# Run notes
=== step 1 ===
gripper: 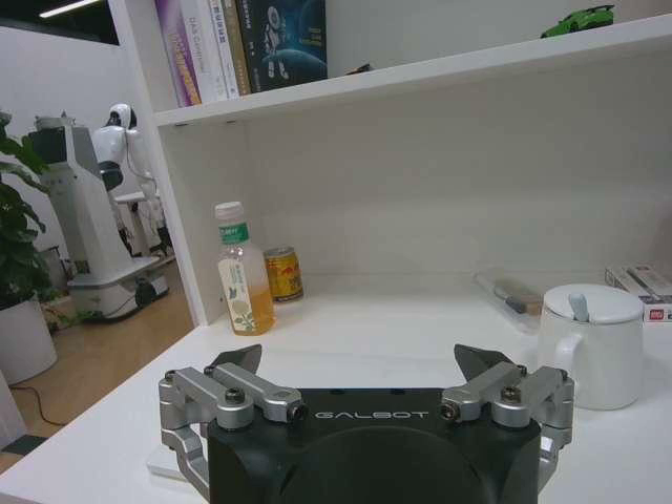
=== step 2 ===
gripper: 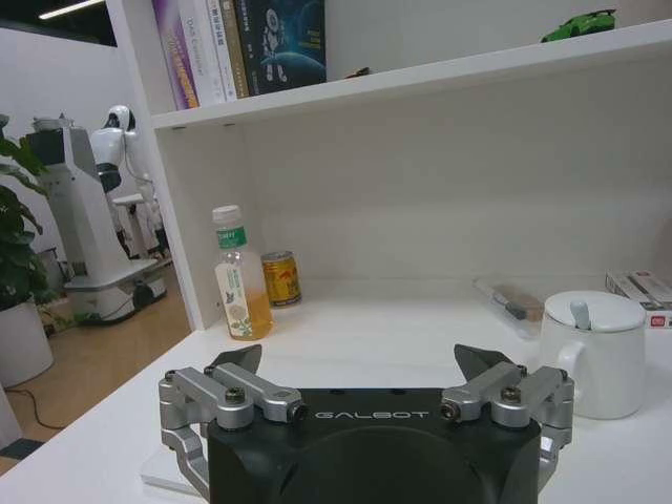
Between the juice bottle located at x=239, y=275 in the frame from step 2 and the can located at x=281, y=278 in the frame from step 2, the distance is 12.7 centimetres.
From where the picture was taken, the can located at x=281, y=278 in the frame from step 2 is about 71.5 centimetres away.
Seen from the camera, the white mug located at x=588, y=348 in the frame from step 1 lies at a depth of 36.9 centimetres.
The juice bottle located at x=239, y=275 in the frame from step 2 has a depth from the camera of 59.6 centimetres.
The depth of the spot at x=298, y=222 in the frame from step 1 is 84.1 centimetres.
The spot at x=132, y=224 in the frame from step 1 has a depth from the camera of 367.4 centimetres.
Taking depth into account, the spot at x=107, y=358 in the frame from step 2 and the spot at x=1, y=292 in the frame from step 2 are 61.2 centimetres apart.
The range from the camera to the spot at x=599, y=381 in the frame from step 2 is 36.8 centimetres.
